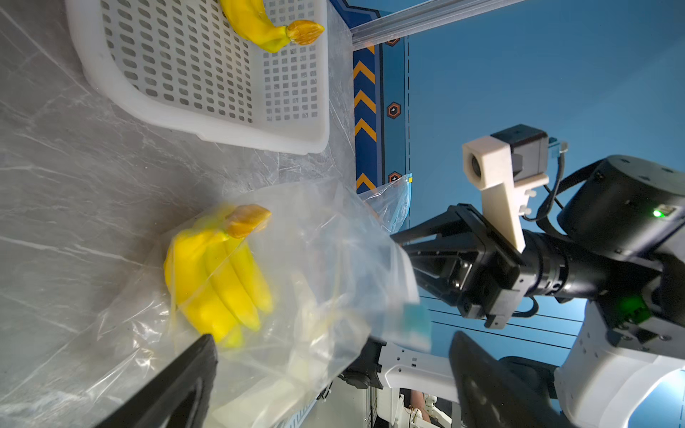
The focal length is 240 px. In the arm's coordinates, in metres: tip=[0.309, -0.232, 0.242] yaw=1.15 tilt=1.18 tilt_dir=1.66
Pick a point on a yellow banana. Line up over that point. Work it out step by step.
Yellow banana: pixel (243, 21)
Spot straight below the gripper: (81, 278)
Error right in the image ≈ 0.128 m
Error up in the image ≈ 0.265 m
Image right, in the arm's axes = (cos(yaw), sin(yaw)) = (cos(1.15), sin(1.15)) = (0.408, 0.913)
Image up, in the arm's axes = (-sin(yaw), cos(yaw)) = (-0.913, 0.408)
Move = error right × image right + error up × image up = 0.128 × (0.408, 0.913) + 0.265 × (-0.913, 0.408) = (-0.190, 0.225) m
Goal = tip + move = (0.309, -0.232) + (-0.190, 0.225) = (0.119, -0.007) m
Distance to move = √((-0.190)² + 0.225²) = 0.294 m
Lined up before the move (within 0.02 m)? 0.294 ≥ 0.02, so no
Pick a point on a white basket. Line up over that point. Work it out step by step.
White basket: pixel (165, 57)
Spot straight below the gripper: (81, 278)
Error right in the image ≈ 0.059 m
Error up in the image ≈ 0.196 m
Image right, in the arm's axes = (cos(yaw), sin(yaw)) = (cos(1.15), sin(1.15)) = (0.408, 0.913)
Image up, in the arm's axes = (-sin(yaw), cos(yaw)) = (-0.913, 0.408)
Move = error right × image right + error up × image up = 0.059 × (0.408, 0.913) + 0.196 × (-0.913, 0.408) = (-0.155, 0.134) m
Goal = tip + move = (0.309, -0.232) + (-0.155, 0.134) = (0.154, -0.098) m
Distance to move = √((-0.155)² + 0.134²) = 0.205 m
Lined up before the move (within 0.02 m)? 0.205 ≥ 0.02, so no
